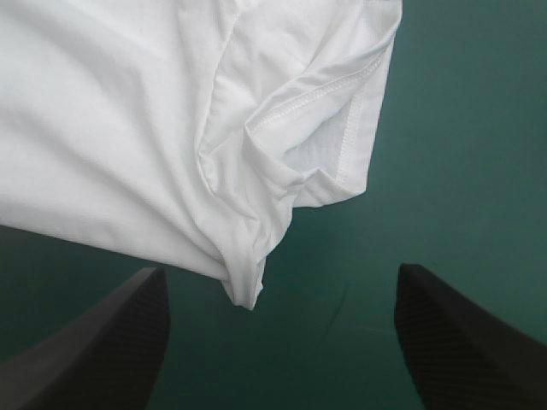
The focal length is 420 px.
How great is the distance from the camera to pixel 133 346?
97 millimetres

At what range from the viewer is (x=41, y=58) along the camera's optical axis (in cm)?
26.3

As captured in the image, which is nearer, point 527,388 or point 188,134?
point 527,388

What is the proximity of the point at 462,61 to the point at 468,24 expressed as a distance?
24 mm

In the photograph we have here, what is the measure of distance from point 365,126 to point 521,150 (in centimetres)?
10.0

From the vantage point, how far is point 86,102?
0.261 m

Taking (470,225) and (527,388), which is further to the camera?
(470,225)

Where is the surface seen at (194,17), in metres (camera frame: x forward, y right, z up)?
(0.250, -0.046, 0.099)

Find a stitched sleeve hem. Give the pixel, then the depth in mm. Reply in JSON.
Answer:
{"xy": [342, 102], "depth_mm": 253}

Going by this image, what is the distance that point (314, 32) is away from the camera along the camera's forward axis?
256mm

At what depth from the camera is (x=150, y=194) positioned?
0.836 ft

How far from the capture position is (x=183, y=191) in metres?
0.251

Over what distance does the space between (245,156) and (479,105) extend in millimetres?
152

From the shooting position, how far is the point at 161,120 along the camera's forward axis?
0.254 meters

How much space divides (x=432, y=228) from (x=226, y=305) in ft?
0.458

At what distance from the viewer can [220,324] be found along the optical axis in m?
0.271

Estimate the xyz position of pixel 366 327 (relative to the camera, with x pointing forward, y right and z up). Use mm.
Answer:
(271, 60, -91)
